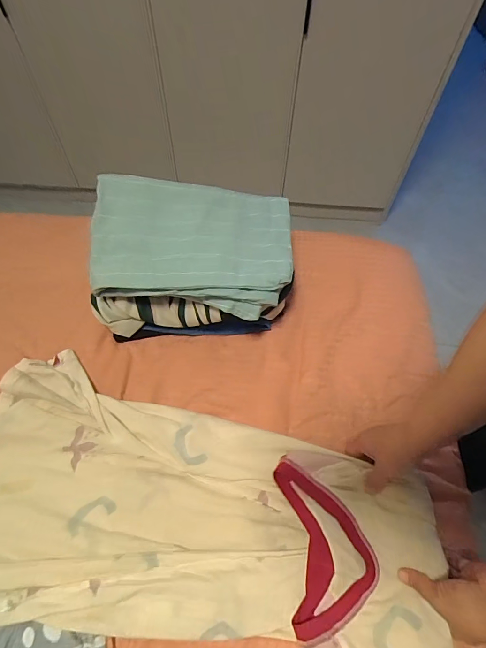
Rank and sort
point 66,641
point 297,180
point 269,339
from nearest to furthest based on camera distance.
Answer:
1. point 66,641
2. point 269,339
3. point 297,180

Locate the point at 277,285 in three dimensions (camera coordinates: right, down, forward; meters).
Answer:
(0.052, -0.058, 0.549)

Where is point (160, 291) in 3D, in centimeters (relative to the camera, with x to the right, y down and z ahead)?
(-12.4, -5.0, 54.7)

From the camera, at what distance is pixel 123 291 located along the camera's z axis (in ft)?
1.834

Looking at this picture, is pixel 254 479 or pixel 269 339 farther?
pixel 269 339

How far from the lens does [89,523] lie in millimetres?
471

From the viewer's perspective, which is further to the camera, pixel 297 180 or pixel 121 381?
pixel 297 180

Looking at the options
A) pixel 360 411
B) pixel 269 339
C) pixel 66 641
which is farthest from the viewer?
pixel 269 339

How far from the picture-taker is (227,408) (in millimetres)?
566

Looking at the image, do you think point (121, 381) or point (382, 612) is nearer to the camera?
point (382, 612)

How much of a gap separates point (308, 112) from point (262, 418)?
0.937 meters

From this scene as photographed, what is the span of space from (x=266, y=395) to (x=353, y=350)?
172mm

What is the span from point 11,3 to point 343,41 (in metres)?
0.973

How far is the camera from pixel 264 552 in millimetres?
457

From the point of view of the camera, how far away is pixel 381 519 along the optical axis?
1.517ft

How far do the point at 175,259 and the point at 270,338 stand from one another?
0.212m

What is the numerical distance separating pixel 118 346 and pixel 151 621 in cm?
39.0

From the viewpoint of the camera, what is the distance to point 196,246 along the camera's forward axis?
0.569m

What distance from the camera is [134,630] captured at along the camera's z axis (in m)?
0.400

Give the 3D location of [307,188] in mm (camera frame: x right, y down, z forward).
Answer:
(253, -535, 1436)

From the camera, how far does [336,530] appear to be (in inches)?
17.79

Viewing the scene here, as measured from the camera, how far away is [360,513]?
1.528 feet

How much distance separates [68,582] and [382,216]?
1.599m
